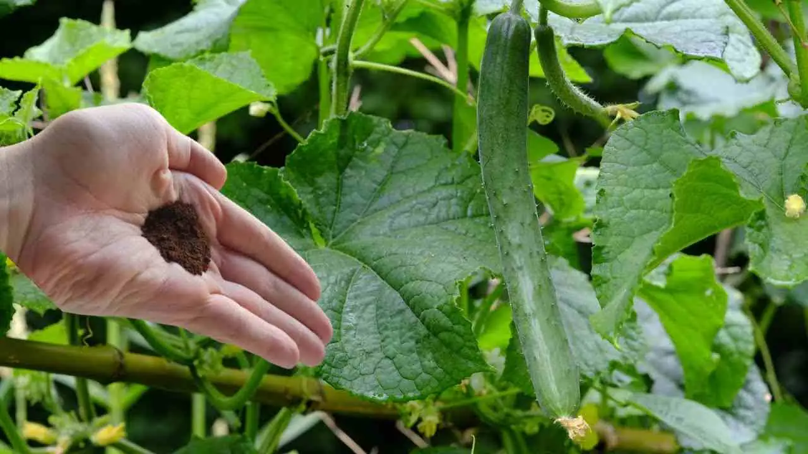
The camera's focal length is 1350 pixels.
[request] Which lies at a shorter distance from the camera: the hairy stem located at (409, 74) or the cucumber located at (522, 216)?
[reply] cucumber
[request] Which is the more faraway one, the surface at (654, 221) or the green leaf located at (383, 250)?
[reply] green leaf located at (383, 250)
[request] Find out if the surface at (318, 358) is farther than 200 cm from the camera
(Y/N)
[reply] N.
[request] Estimate depth: the surface at (86, 122). (in centimetres) Digits only.
[reply] 68.7
[request] Please verify whether the lens is less than 200 cm from the surface at (467, 237). (Y/N)
[reply] Y.
